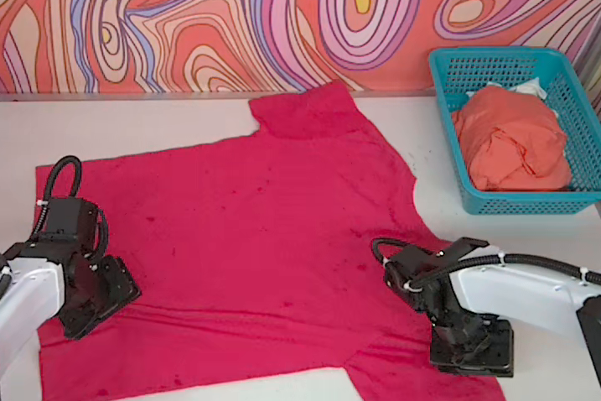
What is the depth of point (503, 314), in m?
0.626
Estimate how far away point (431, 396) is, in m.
0.844
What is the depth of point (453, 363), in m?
0.806
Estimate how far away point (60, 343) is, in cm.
89.8
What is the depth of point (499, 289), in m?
0.613
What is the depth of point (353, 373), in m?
0.875
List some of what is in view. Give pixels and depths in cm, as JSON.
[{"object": "teal plastic basket", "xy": [453, 75], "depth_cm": 120.7}, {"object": "white cloth in basket", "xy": [536, 92], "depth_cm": 120.3}]
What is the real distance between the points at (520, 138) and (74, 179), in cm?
74.7
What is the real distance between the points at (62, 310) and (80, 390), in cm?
13.3
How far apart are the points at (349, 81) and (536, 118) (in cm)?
36.4
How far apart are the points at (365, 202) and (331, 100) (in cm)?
25.4
